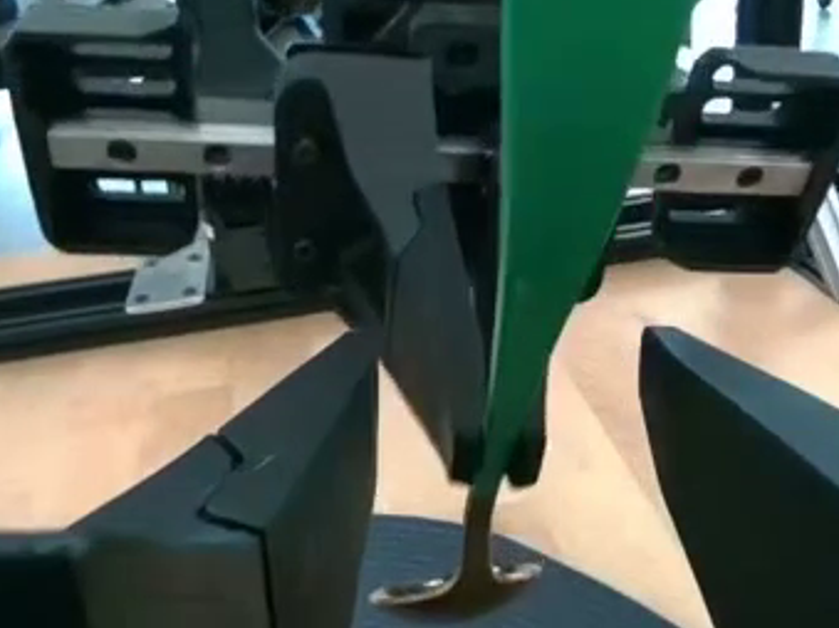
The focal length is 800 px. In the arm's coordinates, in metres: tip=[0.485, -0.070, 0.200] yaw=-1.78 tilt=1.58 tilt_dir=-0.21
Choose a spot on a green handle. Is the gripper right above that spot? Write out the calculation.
Green handle: at (585, 85)
Spot straight below the gripper: (507, 416)
Error right in the picture ≈ 0.007 m
Error up in the picture ≈ -0.025 m, after correcting for the viewing angle (in raw pixels, the point is above the landing spot)
Picture right, in the arm's axes = (cos(yaw), sin(yaw)) = (cos(-1.78), sin(-1.78)) = (-0.208, -0.978)
Picture up, in the arm's axes = (-sin(yaw), cos(yaw)) = (0.978, -0.208)
Move = error right × picture right + error up × picture up = 0.007 × (-0.208, -0.978) + (-0.025) × (0.978, -0.208) = (-0.026, -0.002) m
New position = tip + move = (0.485, -0.070) + (-0.026, -0.002) = (0.459, -0.072) m
Length of the move = √((-0.026)² + (-0.002)²) = 0.026 m
Lined up (within 0.02 m)? 0.026 ≥ 0.02, so no
